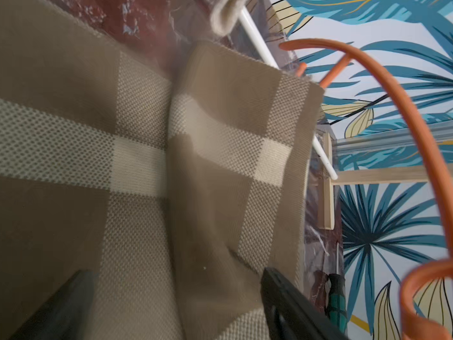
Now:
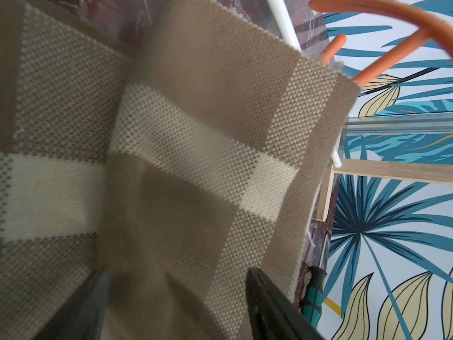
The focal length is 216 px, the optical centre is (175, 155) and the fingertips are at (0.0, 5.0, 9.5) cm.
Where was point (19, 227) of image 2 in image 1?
[118, 183]
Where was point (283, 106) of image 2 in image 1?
[275, 106]
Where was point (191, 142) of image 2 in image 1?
[215, 135]
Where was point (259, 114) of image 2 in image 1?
[259, 112]
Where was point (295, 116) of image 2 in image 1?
[284, 112]
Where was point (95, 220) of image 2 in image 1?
[160, 188]
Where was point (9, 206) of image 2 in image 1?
[112, 168]
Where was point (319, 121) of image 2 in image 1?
[301, 114]
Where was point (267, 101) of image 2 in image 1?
[264, 103]
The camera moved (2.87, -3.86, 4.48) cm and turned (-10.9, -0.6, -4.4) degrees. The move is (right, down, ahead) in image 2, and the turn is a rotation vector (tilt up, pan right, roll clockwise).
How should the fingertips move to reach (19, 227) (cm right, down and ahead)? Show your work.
In image 1: (118, 183)
Lens distortion: small
With the camera's turn undone = (118, 183) rotated by (10.9, 0.6, 4.4) degrees = (120, 137)
Parallax in x = 120 - 19 = 101 px
Pixels from centre = 120 - 175 = -55 px
Depth = (focal length * move right - pixels from centre * move ahead) / parallax = (216 * 2.87 - (-55) * 4.48) / 101 = (619.92 - (-246.4)) / 101 = 866.32 / 101 = 8.6 cm
Right of the camera: about -6.2 cm
Down from the camera: about 2.7 cm
From the fingertips = (right, down, depth) - fingertips = (-6.2, 2.7, 8.6) - (0.0, 5.0, 9.5) = (-6.2, -2.3, -0.9) cm
Would the fingertips close on that exact spot? no
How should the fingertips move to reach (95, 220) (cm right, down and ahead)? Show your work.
In image 1: (160, 188)
Lens distortion: small
With the camera's turn undone = (160, 188) rotated by (10.9, 0.6, 4.4) degrees = (162, 146)
Parallax in y = 146 - 220 = -74 px
Pixels from centre = 146 - 155 = -9 px
Depth = (focal length * move down - pixels from centre * move ahead) / parallax = (216 * (-3.86) - (-9) * 4.48) / (-74) = (-833.76 - (-40.32)) / (-74) = -793.44 / (-74) = 10.7 cm
Right of the camera: about -4.0 cm
Down from the camera: about 3.0 cm
From the fingertips = (right, down, depth) - fingertips = (-4.0, 3.0, 10.7) - (0.0, 5.0, 9.5) = (-4.0, -2.0, 1.2) cm
Would the fingertips close on that exact spot? no
